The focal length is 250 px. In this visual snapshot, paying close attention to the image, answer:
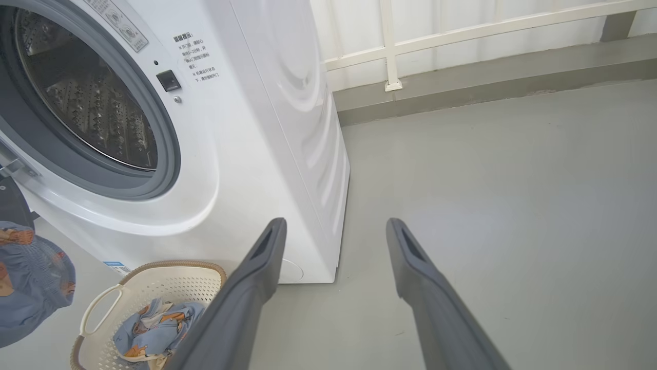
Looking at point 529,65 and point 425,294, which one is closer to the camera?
point 425,294

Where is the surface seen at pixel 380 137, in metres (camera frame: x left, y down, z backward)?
(-0.199, -0.168, -0.937)

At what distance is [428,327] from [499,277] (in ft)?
1.656

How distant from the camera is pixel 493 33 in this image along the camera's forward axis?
2.886 feet

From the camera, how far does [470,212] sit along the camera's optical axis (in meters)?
0.581

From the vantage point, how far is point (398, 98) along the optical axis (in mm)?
995

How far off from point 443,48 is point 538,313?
41.79 inches

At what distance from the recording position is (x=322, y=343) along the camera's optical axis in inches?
17.80

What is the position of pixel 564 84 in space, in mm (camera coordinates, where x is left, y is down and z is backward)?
(-831, -346, -846)

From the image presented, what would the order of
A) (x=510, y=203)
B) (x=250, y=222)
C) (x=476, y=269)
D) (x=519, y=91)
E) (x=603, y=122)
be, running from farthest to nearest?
1. (x=519, y=91)
2. (x=603, y=122)
3. (x=510, y=203)
4. (x=476, y=269)
5. (x=250, y=222)

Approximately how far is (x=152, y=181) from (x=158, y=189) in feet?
0.058

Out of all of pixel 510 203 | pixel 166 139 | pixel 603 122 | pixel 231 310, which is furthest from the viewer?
pixel 603 122

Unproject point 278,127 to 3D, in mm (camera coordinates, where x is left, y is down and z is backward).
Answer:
(65, -75, -338)

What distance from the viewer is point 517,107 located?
85.0cm

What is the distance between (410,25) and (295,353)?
43.52 inches

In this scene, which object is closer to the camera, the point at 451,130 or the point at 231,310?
the point at 231,310

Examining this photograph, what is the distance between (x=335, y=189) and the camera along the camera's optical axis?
0.598 m

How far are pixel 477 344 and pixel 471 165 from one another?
2.449ft

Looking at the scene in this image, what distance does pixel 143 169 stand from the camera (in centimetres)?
49.2

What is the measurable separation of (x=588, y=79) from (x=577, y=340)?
91.6 cm

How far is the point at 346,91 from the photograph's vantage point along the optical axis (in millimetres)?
1184

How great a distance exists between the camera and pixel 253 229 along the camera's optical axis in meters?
0.429

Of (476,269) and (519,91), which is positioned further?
(519,91)
